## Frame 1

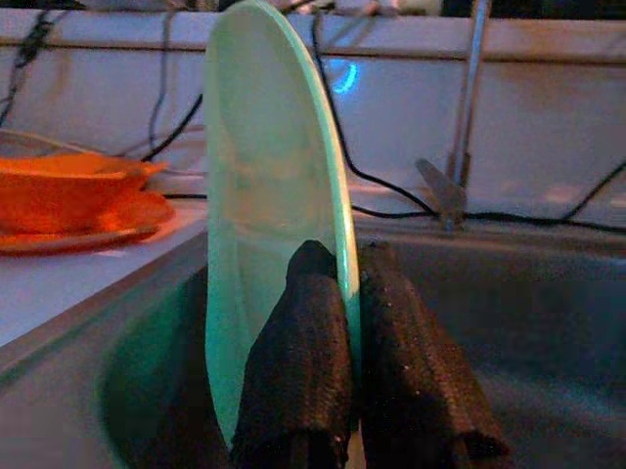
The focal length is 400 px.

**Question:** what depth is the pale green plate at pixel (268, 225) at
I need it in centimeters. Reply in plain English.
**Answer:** I'd say 18.6cm.

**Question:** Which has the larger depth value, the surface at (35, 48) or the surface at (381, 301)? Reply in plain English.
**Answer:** The surface at (35, 48), by depth.

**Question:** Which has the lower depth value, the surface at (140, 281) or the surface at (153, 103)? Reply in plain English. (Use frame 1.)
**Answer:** The surface at (140, 281) is closest.

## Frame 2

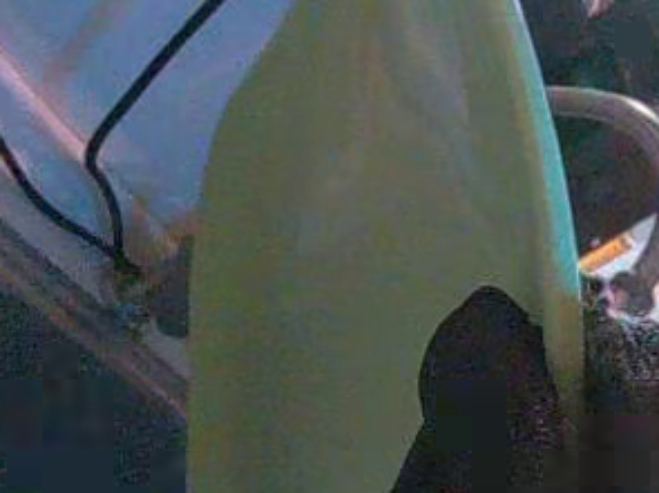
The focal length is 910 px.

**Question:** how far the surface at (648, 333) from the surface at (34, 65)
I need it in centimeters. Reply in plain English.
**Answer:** About 48.9cm, straight-line.

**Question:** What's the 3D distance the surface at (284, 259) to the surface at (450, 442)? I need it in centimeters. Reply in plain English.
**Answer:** 13.0cm or so.

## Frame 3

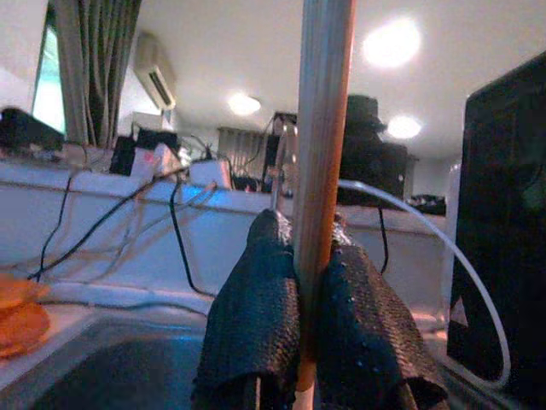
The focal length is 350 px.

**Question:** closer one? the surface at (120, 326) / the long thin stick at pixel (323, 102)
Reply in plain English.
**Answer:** The long thin stick at pixel (323, 102) is closest.

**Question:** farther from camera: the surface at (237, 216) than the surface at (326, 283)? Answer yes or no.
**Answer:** yes

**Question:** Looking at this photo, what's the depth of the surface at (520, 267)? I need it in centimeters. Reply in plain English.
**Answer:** Estimated at 42.6cm.

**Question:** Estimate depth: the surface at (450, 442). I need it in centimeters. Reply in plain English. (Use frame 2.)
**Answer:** I'd say 7.0cm.

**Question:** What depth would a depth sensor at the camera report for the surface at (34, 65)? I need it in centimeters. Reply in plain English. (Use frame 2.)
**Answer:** About 51.7cm from the camera.

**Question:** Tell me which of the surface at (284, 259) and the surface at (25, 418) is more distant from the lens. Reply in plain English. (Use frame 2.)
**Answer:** Probably the surface at (25, 418).

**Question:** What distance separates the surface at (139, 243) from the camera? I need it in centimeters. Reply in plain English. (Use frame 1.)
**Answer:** Around 34.9cm.

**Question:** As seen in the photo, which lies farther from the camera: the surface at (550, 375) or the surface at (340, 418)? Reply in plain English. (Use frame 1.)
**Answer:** The farther one is the surface at (550, 375).

